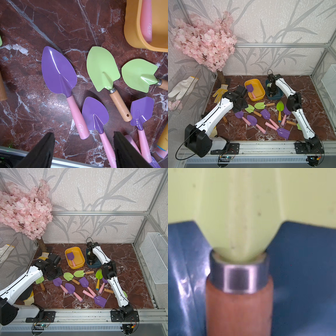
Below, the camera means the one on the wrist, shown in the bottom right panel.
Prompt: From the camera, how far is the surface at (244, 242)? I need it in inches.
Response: It's 2.2 inches away.

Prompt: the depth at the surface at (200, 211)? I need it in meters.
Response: It's roughly 0.056 meters from the lens.

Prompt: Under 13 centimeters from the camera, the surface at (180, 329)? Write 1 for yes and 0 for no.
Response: 1

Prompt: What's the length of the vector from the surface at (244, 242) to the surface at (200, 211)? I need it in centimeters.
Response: Straight line: 1.5 centimeters.

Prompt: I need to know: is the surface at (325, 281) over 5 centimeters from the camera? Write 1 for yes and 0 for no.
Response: 1

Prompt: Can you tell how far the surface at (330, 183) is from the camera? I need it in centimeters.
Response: 5.2 centimeters or so.

